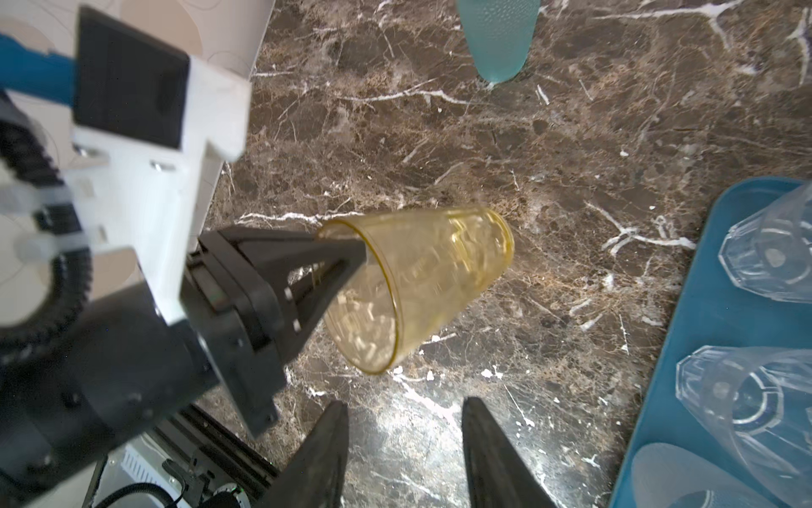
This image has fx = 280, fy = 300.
TCP to the dark teal tray at (x=677, y=318) along tool axis (centimetres): 13.7
the dark teal tray at (x=677, y=318) lateral side vs the fingertips: right
